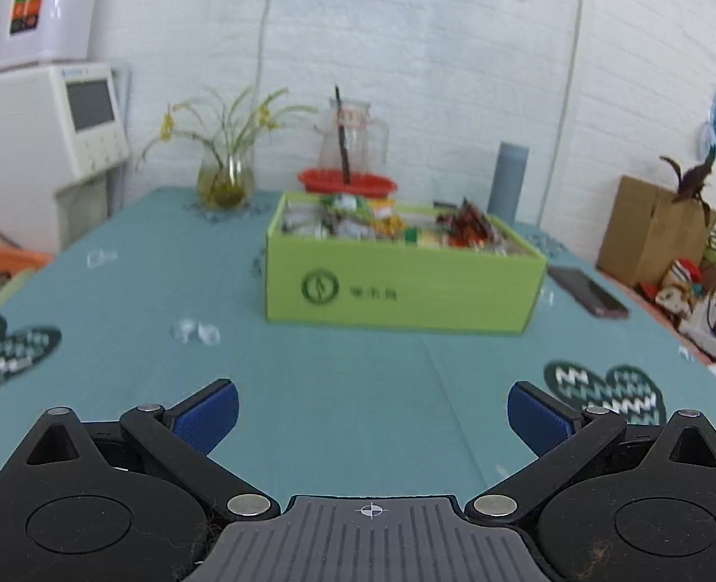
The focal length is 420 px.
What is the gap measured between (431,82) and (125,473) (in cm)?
87.3

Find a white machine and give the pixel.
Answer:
[25,129]

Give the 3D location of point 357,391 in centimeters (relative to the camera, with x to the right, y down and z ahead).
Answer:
(-0.1, 8.0, 32.9)

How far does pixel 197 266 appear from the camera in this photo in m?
0.495

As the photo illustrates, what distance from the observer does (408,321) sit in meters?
0.416

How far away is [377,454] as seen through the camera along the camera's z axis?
27.0 centimetres

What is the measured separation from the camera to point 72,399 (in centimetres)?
26.1

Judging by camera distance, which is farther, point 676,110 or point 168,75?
point 676,110

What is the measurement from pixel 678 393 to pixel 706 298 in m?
0.477

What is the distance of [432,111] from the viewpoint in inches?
31.74

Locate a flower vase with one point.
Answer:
(224, 174)

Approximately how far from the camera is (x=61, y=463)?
0.062m

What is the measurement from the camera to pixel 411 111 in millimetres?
804

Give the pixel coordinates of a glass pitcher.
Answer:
[352, 138]

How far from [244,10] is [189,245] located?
1.689 ft

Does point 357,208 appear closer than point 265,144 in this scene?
Yes

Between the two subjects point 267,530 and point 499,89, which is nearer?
point 267,530

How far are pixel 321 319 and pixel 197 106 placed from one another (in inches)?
24.43

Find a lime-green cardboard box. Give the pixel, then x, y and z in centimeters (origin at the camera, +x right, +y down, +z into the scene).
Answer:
[402, 287], at (4.3, -0.3, 39.9)

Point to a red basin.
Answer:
(346, 180)

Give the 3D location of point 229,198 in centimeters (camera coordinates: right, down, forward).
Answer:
(-22.9, -16.3, 70.7)

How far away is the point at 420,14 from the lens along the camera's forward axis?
2.330 ft
